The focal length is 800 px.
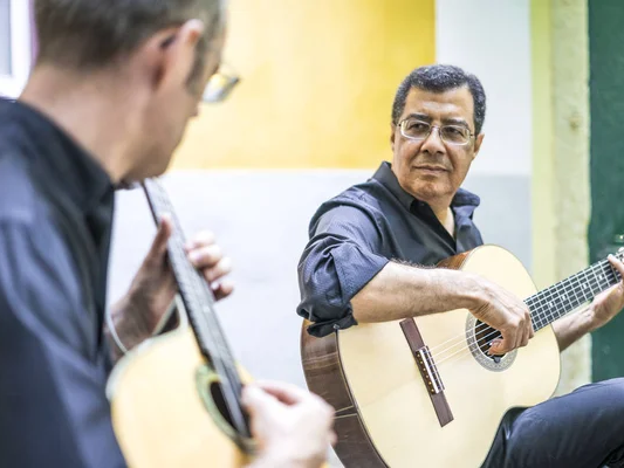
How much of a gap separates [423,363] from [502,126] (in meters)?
1.78

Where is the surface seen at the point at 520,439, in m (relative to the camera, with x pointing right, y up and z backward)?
(0.60, -0.59, -2.30)

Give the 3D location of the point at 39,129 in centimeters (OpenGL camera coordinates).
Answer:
(-33, 13, -97)

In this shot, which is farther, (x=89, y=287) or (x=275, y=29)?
(x=275, y=29)

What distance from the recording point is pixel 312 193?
316 cm

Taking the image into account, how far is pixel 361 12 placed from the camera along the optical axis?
3262mm

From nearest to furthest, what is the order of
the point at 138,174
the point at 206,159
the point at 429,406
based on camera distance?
the point at 138,174, the point at 429,406, the point at 206,159

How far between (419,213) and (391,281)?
439 mm

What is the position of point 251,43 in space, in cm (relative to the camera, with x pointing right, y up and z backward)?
(-23, 72, -304)

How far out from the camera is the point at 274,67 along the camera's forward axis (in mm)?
3092

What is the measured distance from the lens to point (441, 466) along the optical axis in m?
2.20

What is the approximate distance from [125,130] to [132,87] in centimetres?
6

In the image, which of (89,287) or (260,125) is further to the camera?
(260,125)

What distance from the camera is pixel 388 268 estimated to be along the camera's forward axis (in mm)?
2160

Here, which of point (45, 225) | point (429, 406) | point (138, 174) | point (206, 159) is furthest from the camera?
point (206, 159)

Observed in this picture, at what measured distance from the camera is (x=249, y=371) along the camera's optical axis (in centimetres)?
303

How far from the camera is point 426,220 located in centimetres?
251

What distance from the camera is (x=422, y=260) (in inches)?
96.7

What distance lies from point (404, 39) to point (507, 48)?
590 mm

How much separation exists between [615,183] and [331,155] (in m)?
1.43

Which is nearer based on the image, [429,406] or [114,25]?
[114,25]

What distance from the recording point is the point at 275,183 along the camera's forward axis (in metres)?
3.09

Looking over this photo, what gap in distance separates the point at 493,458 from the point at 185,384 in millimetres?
1417
